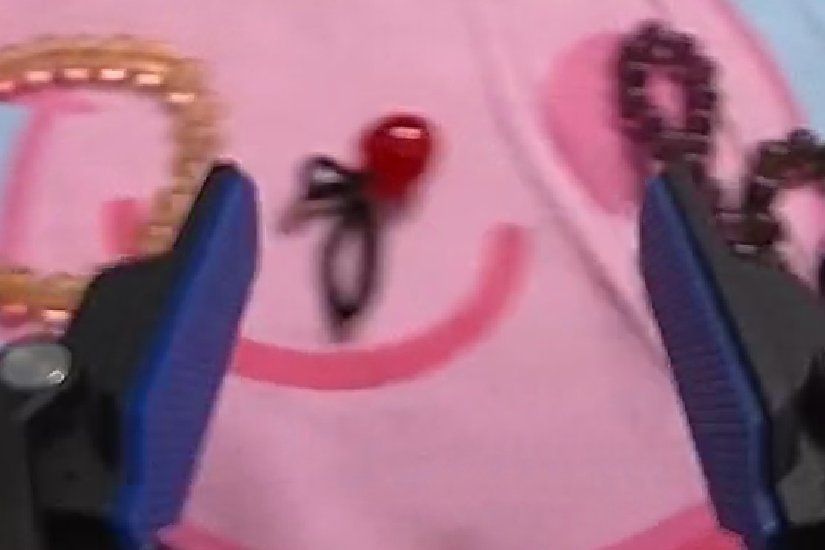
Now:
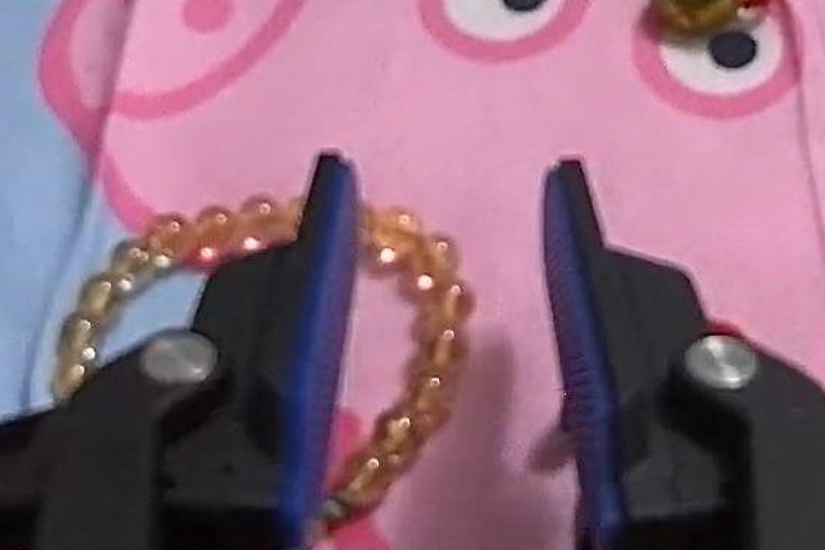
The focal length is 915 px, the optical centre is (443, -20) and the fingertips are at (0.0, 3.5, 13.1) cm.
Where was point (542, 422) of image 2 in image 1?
[284, 196]
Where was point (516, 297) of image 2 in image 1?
[254, 106]
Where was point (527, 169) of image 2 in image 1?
[254, 14]
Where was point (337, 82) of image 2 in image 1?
out of view
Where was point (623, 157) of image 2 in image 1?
[329, 6]
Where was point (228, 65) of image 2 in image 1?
out of view
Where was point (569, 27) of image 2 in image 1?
out of view
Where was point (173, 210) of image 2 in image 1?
out of view
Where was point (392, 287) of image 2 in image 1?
[154, 104]
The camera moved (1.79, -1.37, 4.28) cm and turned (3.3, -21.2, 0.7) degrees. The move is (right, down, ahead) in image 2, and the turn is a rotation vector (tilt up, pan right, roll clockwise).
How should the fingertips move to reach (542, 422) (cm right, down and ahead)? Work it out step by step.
Match in image 1: (284, 196)
Lens distortion: too large to triangulate
Estimated depth ~ 12.1 cm
Right of the camera ~ 1.4 cm
Down from the camera ~ 6.4 cm
Offset = (right, down, depth) - fingertips = (1.4, 6.4, 12.1) - (0.0, 3.5, 13.1) = (1.4, 2.9, -1.0) cm
Between the fingers? no
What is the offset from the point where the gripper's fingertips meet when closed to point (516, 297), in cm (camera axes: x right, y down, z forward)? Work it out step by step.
Match in image 1: (254, 106)
Lens distortion: too large to triangulate
Estimated depth ~ 13.6 cm
Right of the camera ~ 1.1 cm
Down from the camera ~ 4.9 cm
Offset = (right, down, depth) - fingertips = (1.1, 4.9, 13.6) - (0.0, 3.5, 13.1) = (1.1, 1.4, 0.5) cm
Between the fingers? maybe
